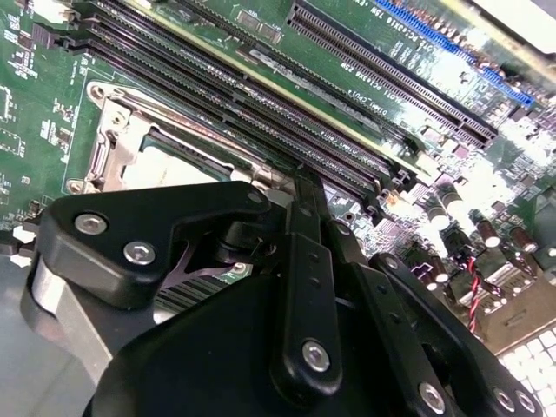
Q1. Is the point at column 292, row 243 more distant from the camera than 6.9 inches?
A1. No

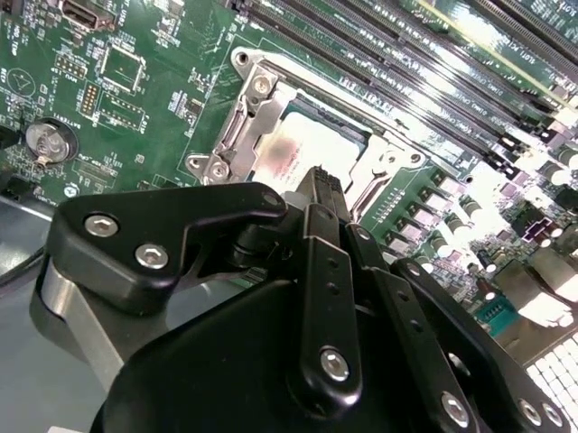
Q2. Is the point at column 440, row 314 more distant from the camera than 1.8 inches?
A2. Yes

